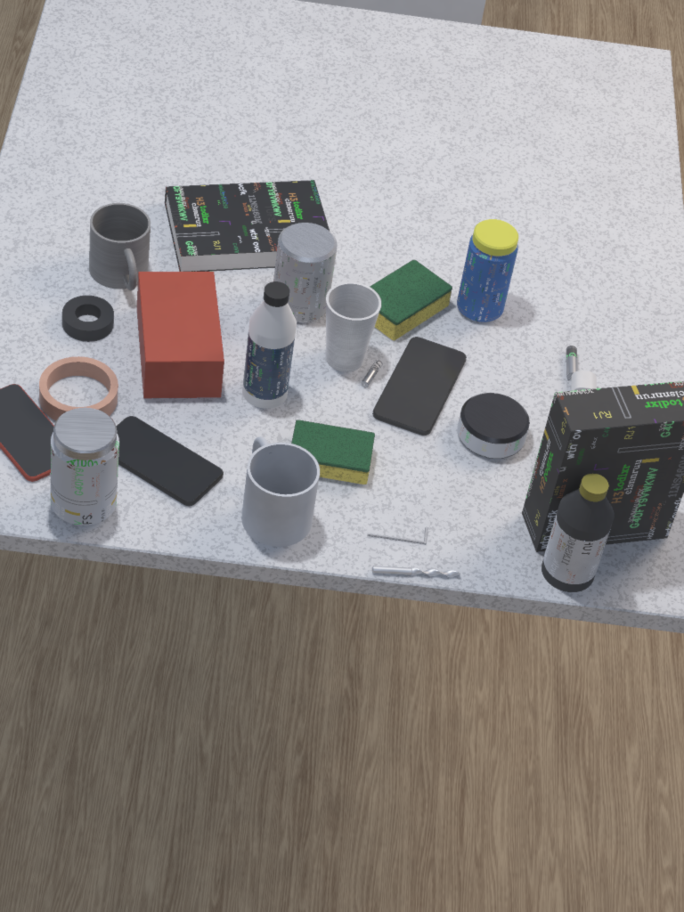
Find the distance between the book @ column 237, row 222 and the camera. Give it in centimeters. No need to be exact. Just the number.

257

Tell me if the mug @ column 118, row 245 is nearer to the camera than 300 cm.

Yes

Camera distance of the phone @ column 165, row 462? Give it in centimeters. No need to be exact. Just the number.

229

